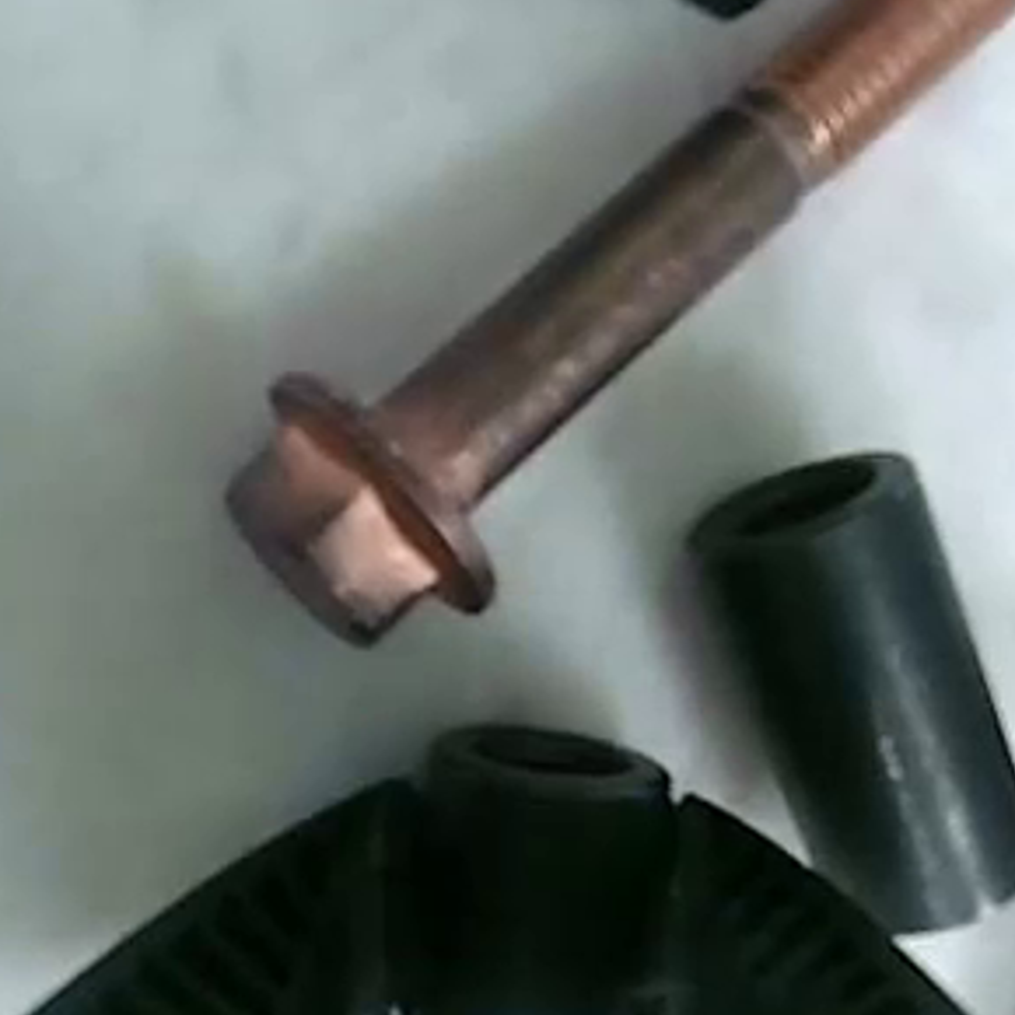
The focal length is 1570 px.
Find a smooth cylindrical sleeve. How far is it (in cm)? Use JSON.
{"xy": [533, 960], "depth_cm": 11.7}
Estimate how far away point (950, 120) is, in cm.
13.3
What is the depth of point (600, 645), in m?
0.131
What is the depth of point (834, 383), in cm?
13.4
